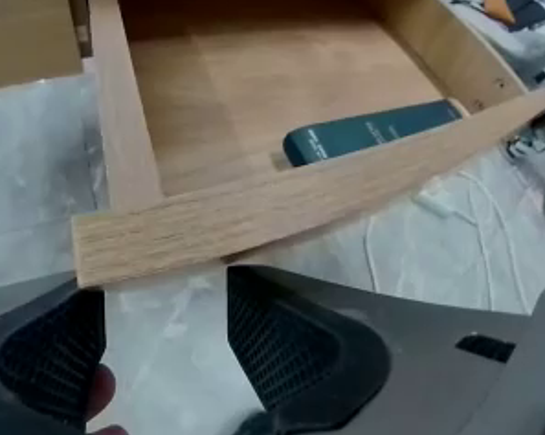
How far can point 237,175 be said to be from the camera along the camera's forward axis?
156 mm

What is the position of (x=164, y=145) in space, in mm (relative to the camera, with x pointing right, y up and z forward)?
(-60, 39, 145)

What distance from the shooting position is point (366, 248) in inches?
22.82

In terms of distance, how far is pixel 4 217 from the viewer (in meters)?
0.348

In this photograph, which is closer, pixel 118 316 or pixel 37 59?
pixel 37 59

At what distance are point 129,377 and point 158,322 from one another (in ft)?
0.299

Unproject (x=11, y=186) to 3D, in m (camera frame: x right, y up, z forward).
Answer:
(-0.474, 0.027, 0.368)

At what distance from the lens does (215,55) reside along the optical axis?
18.1 centimetres

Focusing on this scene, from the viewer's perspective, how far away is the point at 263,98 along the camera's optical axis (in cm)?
18.2

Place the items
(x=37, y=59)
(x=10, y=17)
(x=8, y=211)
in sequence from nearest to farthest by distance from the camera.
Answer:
(x=10, y=17)
(x=37, y=59)
(x=8, y=211)

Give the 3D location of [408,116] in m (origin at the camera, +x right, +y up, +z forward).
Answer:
(0.096, 0.062, 0.188)

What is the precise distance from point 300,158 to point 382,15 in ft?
0.895

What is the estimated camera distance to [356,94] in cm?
21.8

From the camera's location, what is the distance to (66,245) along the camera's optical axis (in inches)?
15.17

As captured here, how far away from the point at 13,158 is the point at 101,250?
56.3cm

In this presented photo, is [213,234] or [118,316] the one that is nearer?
[213,234]

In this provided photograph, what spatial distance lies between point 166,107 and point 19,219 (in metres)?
0.432

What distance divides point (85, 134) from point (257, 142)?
48.8 centimetres

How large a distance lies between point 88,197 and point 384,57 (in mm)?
491

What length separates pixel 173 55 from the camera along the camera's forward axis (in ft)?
0.553

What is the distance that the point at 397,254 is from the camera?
59.8 centimetres

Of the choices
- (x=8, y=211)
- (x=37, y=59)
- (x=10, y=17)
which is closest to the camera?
(x=10, y=17)

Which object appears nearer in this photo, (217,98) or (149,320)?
(217,98)
